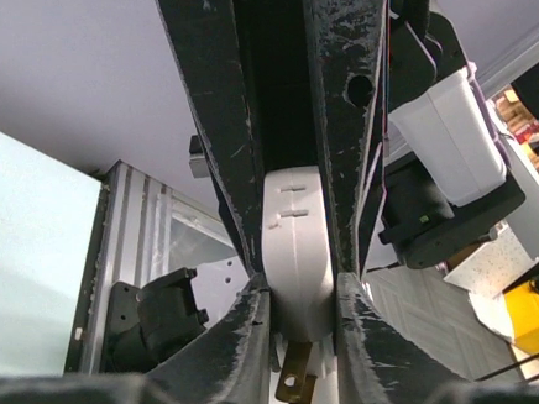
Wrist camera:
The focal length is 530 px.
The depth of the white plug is 13.2 centimeters.
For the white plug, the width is 1.6 centimeters.
